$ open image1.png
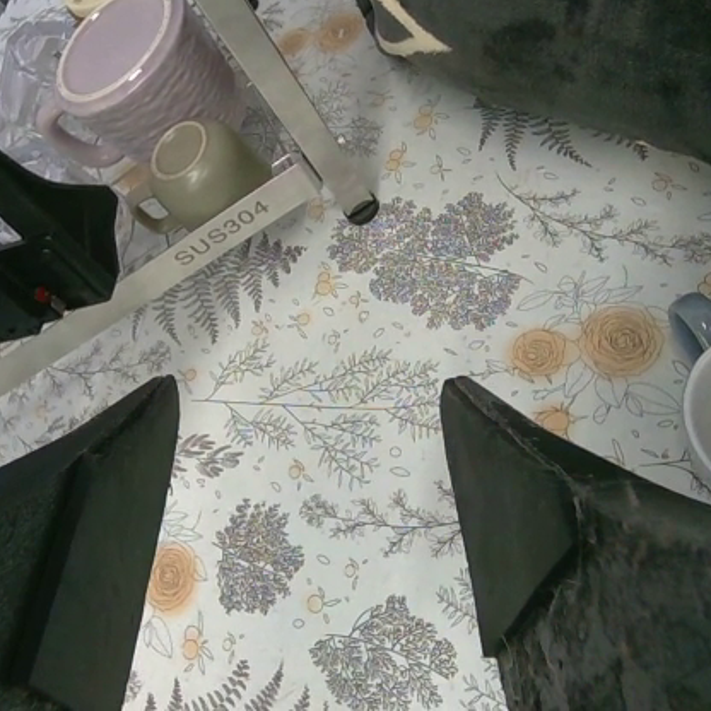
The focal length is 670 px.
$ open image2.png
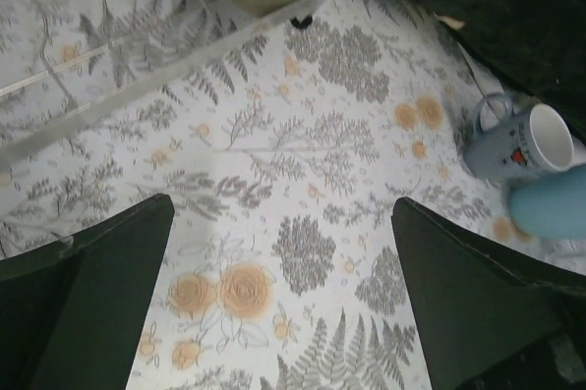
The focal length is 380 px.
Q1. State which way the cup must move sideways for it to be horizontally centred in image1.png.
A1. Right

